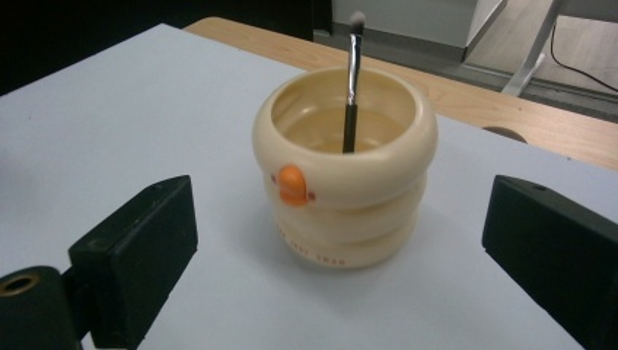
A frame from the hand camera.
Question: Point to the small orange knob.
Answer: x=292, y=184

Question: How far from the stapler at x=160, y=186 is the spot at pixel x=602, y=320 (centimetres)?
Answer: I can't answer that: there isn't a stapler in the photo.

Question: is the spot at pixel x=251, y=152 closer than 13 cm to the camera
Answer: No.

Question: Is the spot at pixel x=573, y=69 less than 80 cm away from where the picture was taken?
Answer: No.

